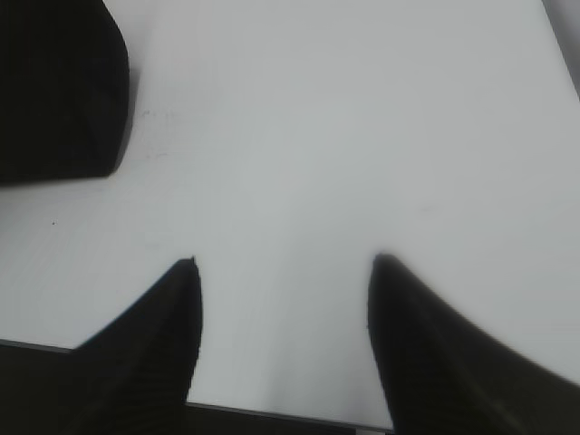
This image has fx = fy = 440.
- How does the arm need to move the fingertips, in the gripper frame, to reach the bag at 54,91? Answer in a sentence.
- Move 0.178 meters left, 0.006 meters up and 0.261 meters forward.
